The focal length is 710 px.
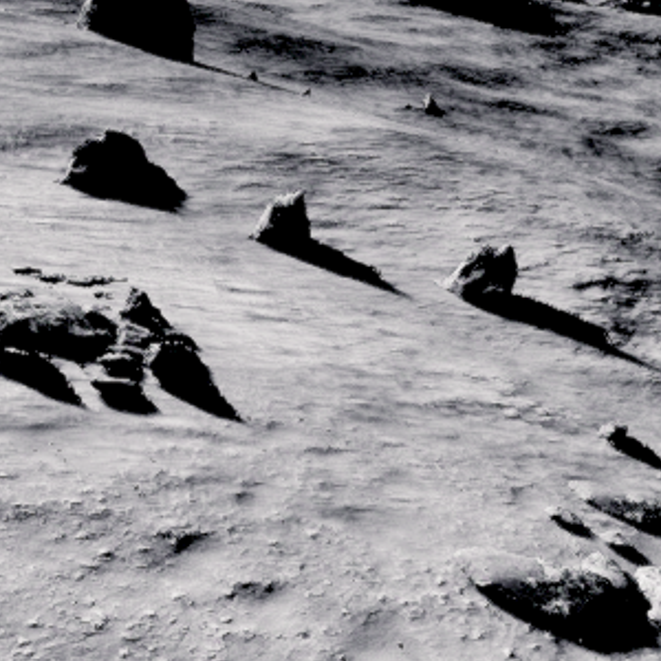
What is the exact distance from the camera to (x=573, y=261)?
36.6m

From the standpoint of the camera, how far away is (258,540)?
7688 millimetres

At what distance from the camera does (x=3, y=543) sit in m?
6.66

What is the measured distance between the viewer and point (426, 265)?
31.9 m

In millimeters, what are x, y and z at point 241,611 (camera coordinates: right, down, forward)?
(-829, 2631, 6318)

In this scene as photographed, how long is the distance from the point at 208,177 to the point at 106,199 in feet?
27.0

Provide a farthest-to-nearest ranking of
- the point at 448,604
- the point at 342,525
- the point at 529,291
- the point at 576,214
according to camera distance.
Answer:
1. the point at 576,214
2. the point at 529,291
3. the point at 342,525
4. the point at 448,604

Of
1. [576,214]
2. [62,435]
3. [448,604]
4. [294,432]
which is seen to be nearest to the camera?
[448,604]

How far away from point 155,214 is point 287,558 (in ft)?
90.7

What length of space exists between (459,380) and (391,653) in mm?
12346

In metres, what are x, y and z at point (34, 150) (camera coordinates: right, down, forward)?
(-15.72, -9.12, 42.56)

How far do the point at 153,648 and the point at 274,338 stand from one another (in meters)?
12.3

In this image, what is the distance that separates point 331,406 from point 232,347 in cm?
369

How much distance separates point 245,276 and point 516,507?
53.3 feet

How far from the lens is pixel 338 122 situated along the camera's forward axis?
64.1 meters

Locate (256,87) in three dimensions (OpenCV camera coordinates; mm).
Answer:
(-6664, -22806, 75907)

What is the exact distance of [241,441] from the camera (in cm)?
1046

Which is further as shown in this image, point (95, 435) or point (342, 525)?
point (95, 435)

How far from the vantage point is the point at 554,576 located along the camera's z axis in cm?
771

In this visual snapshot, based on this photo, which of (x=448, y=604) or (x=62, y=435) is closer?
(x=448, y=604)

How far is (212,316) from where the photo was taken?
18655mm

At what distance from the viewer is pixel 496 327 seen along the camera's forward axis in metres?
25.5

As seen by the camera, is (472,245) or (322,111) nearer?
(472,245)
